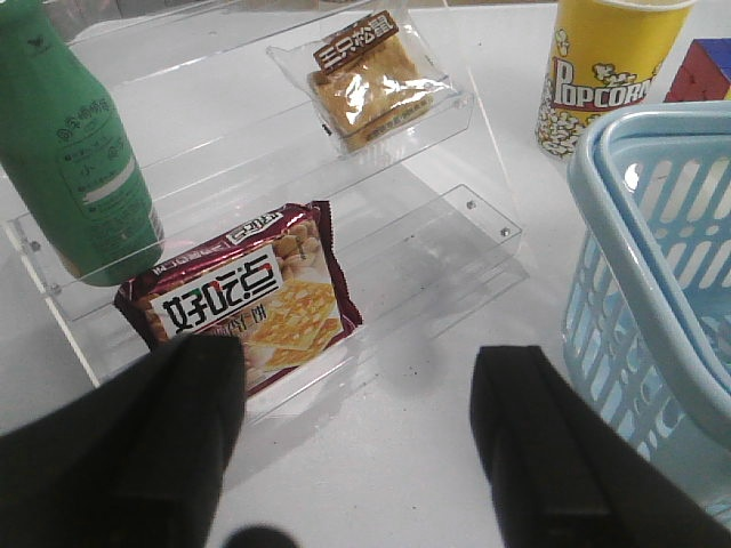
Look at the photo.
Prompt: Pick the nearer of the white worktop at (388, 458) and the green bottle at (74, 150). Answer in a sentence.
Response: Looking at the white worktop at (388, 458) and the green bottle at (74, 150), the camera sits closer to the green bottle.

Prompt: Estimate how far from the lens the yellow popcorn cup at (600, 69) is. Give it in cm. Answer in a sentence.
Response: Measured from the camera, the yellow popcorn cup at (600, 69) is 51.2cm away.

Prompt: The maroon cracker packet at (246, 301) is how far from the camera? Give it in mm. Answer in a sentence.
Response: From where the picture was taken, the maroon cracker packet at (246, 301) is about 363mm away.

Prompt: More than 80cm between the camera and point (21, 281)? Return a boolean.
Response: false

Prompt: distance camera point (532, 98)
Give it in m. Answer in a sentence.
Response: From the viewpoint of this photo, point (532, 98) is 0.684m away.

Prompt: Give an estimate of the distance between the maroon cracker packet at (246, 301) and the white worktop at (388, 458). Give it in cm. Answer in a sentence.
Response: The direct distance between the maroon cracker packet at (246, 301) and the white worktop at (388, 458) works out to 14.9cm.

